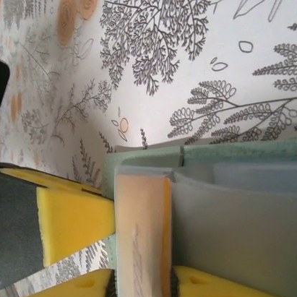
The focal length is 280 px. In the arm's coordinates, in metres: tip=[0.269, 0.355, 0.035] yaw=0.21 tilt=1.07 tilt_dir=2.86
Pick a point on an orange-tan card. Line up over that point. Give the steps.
Orange-tan card: at (141, 231)
Going straight down, the gripper lands at: (158, 276)
Error right in the image ~ -0.013 m
Error up in the image ~ 0.013 m
Image right, in the arm's axes = (cos(yaw), sin(yaw)) = (cos(0.21), sin(0.21)) = (0.978, 0.208)
Image up, in the arm's axes = (-sin(yaw), cos(yaw)) = (-0.208, 0.978)
Move = error right * image right + error up * image up = -0.013 * (0.978, 0.208) + 0.013 * (-0.208, 0.978) = (-0.015, 0.010) m
New position = tip + move = (0.269, 0.355) + (-0.015, 0.010) = (0.254, 0.365) m
Length of the move = sqrt((-0.015)**2 + 0.010**2) = 0.018 m
Already lined up (within 0.02 m)? 0.018 < 0.02, so yes
